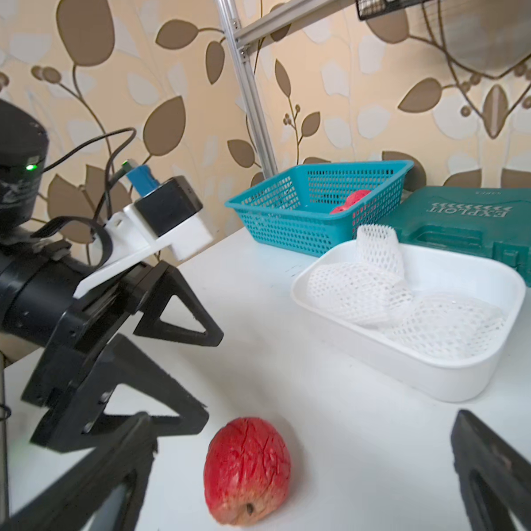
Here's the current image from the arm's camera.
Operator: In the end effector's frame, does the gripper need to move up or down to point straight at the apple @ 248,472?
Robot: Down
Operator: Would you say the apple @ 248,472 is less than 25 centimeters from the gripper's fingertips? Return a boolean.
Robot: True
